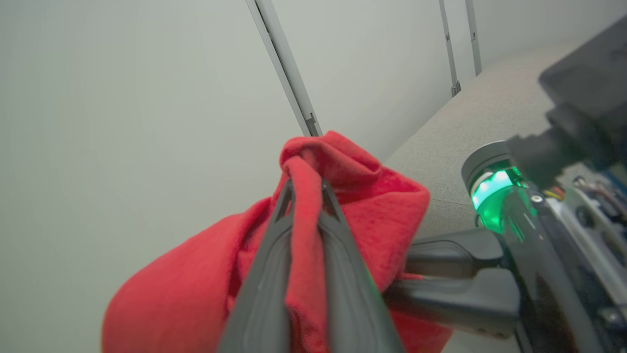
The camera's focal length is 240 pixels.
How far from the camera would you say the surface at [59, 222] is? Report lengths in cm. 40.6 cm
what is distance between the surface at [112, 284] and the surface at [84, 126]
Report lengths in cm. 31.4 cm
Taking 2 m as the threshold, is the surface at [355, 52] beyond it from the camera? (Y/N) N
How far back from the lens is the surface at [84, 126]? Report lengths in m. 0.423 m
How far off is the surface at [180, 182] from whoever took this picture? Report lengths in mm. 536 mm
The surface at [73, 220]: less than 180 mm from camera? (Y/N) N
